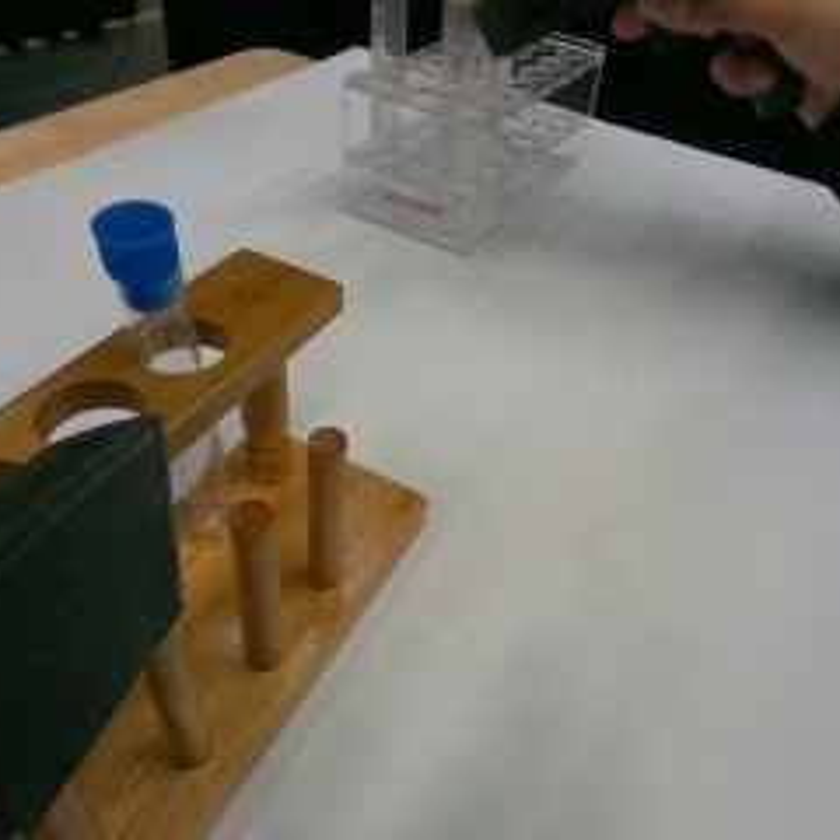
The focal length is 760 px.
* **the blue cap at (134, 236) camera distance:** 15.4 centimetres
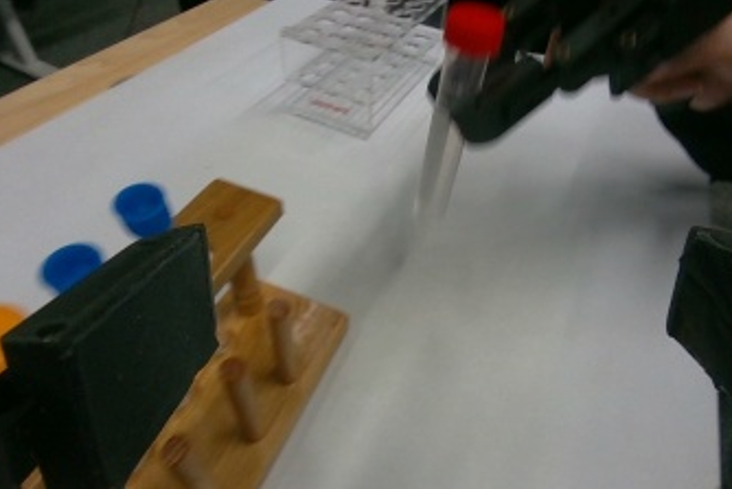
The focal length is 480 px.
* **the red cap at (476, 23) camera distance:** 16.4 centimetres
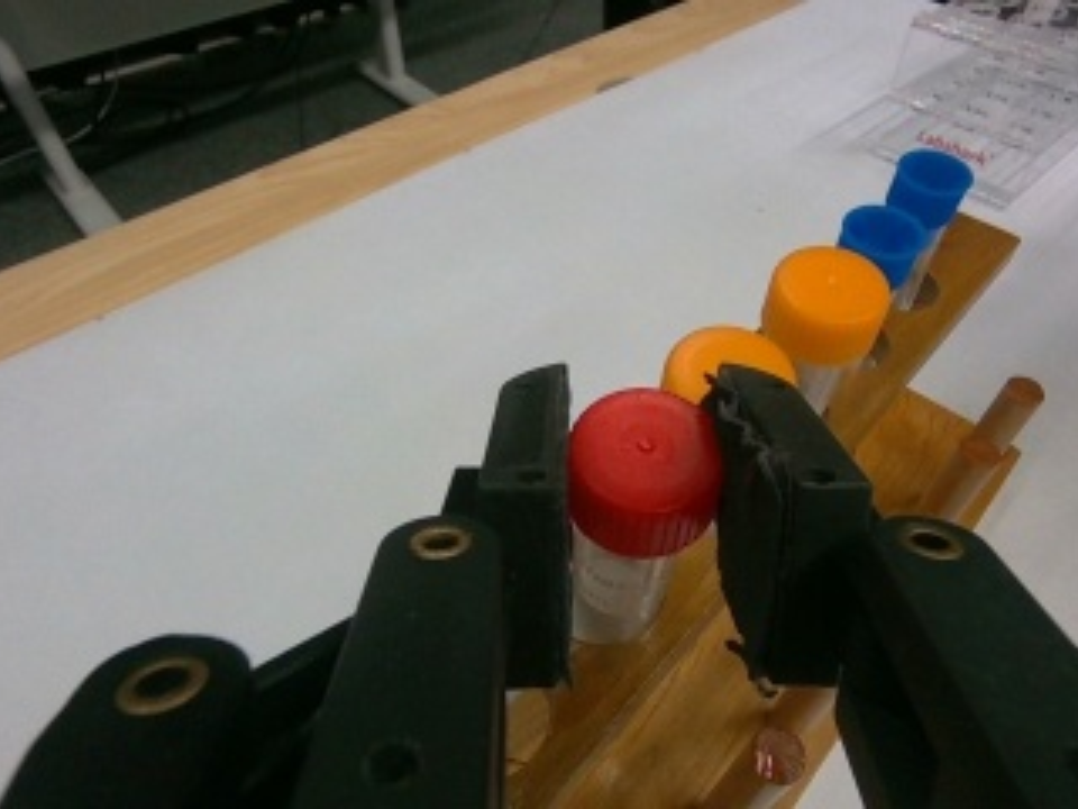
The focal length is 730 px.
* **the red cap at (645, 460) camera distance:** 8.6 centimetres
